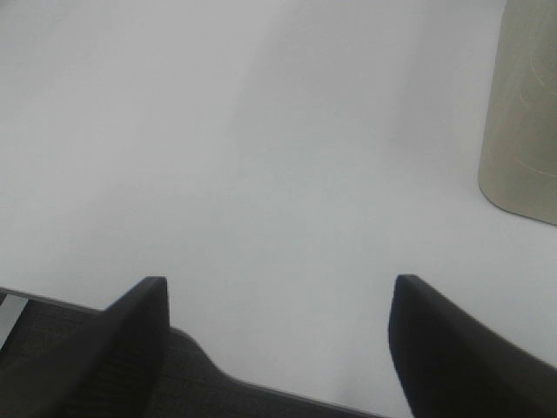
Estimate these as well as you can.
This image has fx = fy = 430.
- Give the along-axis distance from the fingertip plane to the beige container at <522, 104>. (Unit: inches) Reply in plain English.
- The remaining forward travel before the fingers are even with the beige container at <522, 104> is 7.5 inches.
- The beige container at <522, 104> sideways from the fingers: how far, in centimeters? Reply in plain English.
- The side-to-side move that centers the gripper on the beige container at <522, 104> is 16.7 centimeters right.
